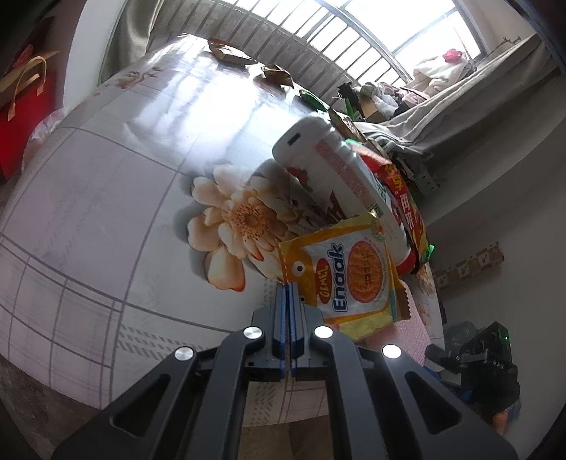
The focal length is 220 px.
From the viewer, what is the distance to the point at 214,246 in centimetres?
13.4

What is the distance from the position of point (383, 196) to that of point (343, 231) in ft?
0.28

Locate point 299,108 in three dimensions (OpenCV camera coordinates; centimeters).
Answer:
(3.3, -25.4, 37.1)

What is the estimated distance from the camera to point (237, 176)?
0.18 meters

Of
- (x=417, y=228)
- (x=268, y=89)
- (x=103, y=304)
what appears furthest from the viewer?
(x=268, y=89)

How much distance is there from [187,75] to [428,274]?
542 millimetres

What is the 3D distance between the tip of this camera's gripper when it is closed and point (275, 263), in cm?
3.3

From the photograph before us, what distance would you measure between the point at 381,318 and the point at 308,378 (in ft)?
0.28

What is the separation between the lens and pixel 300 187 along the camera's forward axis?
22.7 cm

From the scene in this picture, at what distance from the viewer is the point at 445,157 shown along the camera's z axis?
1.12 metres

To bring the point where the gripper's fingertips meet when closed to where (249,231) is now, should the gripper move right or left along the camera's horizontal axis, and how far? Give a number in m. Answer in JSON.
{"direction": "left", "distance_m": 0.024}

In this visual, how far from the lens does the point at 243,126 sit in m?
0.22

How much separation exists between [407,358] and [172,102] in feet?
0.88

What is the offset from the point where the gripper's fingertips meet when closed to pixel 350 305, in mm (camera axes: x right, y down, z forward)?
(44, 8, 1)

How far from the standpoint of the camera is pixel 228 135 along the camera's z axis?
0.20 m

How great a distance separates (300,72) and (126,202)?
7.009 feet

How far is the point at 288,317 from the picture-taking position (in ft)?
0.31

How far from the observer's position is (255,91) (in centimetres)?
30.1

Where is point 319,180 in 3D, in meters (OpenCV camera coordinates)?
(0.033, -0.051, 0.186)

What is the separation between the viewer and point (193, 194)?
14.3cm

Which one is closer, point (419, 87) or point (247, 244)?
point (247, 244)

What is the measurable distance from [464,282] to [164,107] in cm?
204.7

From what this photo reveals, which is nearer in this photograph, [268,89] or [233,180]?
[233,180]

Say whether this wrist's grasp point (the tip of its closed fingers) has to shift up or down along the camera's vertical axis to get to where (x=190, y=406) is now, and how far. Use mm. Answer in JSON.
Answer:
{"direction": "down", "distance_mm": 20}

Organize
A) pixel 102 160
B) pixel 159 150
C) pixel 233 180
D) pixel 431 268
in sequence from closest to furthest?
pixel 102 160 < pixel 159 150 < pixel 233 180 < pixel 431 268

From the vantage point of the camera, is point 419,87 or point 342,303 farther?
point 419,87

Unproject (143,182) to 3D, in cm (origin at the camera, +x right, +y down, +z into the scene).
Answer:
(-9.3, -3.7, 12.1)
